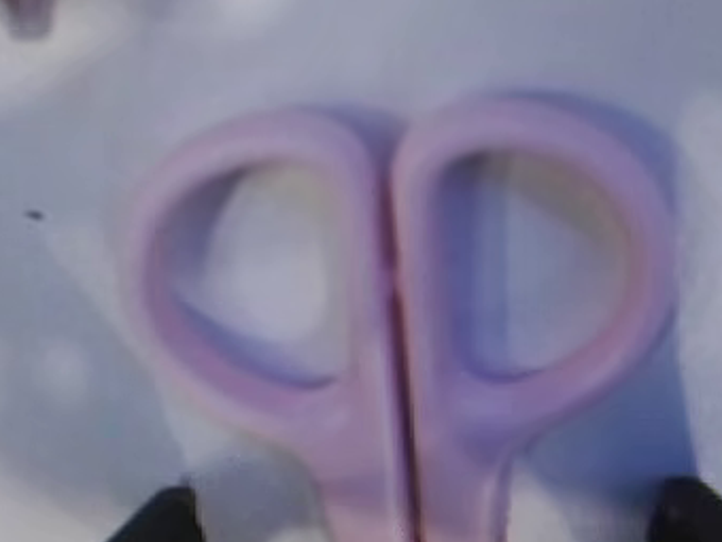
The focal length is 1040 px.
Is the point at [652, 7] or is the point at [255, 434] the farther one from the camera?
the point at [255, 434]
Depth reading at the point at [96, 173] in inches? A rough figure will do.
4 in
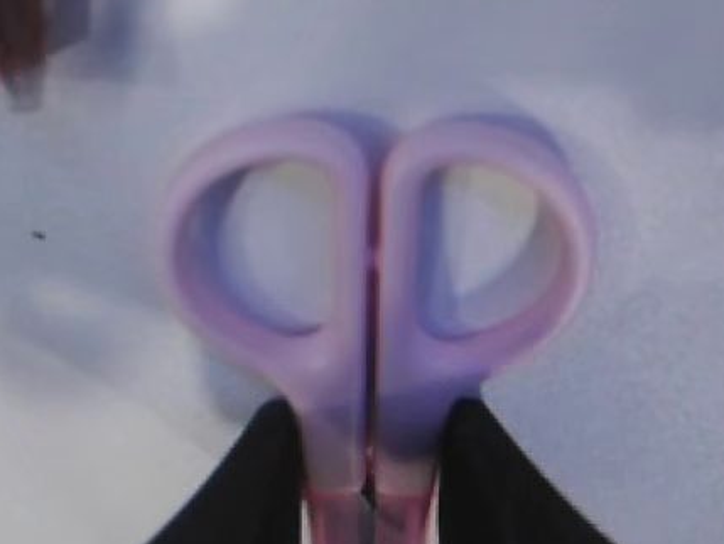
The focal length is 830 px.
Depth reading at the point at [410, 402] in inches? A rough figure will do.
4 in
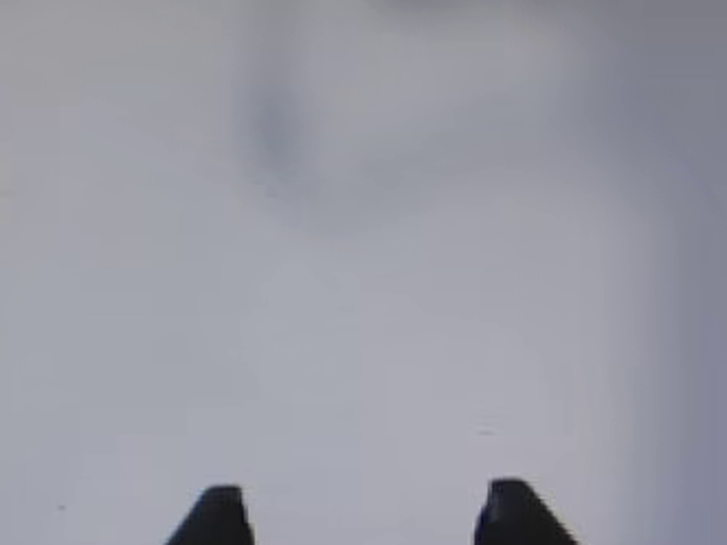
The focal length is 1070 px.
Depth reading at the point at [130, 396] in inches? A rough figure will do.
13 in
